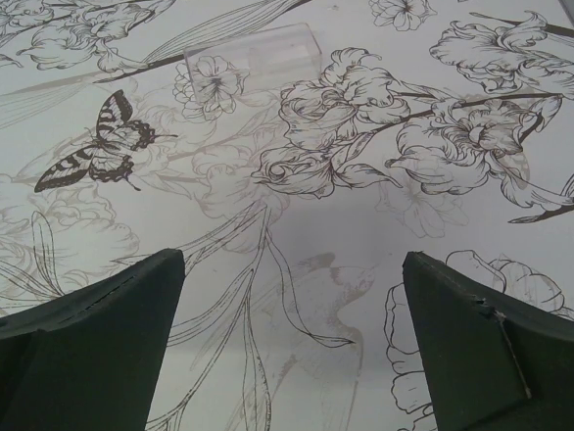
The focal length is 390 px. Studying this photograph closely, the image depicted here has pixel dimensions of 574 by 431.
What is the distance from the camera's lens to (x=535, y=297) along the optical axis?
20.7cm

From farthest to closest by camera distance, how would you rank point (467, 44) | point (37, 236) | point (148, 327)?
point (467, 44), point (37, 236), point (148, 327)

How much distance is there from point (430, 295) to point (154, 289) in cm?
8.7

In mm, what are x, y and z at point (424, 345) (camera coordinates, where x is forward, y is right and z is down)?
(126, 46, 43)

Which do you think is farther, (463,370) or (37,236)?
(37,236)

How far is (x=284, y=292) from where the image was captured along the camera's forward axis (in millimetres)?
212

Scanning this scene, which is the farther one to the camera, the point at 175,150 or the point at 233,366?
the point at 175,150

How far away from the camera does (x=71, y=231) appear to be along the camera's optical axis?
0.755ft

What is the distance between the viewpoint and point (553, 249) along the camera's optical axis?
0.220 meters

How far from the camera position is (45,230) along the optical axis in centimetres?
23.1

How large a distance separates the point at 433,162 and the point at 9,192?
0.887 ft

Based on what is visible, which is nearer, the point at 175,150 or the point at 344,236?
the point at 344,236

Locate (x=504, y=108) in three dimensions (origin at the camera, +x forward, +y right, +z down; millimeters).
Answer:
(268, 156, -77)

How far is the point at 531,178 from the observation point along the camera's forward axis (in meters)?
0.242

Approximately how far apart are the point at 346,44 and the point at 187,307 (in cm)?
22.8

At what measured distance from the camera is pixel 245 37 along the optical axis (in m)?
0.305

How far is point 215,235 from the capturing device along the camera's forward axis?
0.748ft

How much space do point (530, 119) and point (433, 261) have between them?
0.200 metres

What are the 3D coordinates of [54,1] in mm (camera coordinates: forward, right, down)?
(331, -199, -183)

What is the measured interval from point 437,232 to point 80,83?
0.889ft

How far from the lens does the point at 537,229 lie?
0.226 m

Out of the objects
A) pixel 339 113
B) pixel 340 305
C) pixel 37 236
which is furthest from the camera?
pixel 339 113

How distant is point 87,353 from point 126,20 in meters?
0.314
